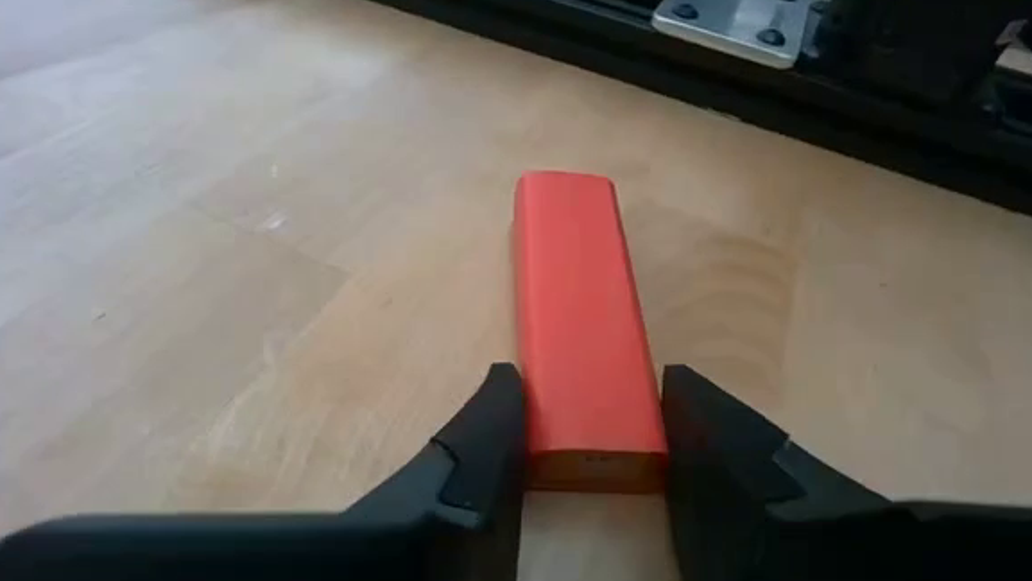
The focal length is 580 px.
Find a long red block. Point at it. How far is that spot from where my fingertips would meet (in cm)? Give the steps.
Where the fingertips would meet: at (580, 406), depth ≈ 11.0 cm
Long red block: at (574, 300), depth ≈ 11.1 cm
Forward = object depth − fingertip depth = 11.1 − 11.0 = 0.1 cm
Right of the fingertips ≈ -0.1 cm
Down from the fingertips ≈ -2.0 cm
Straight-line distance = √(forward² + right² + down²) = √(0.1² + (-0.1)² + (-2.0)²) = 2.0 cm
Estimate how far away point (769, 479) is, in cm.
6.6
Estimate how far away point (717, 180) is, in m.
0.16
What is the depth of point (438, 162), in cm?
14.6
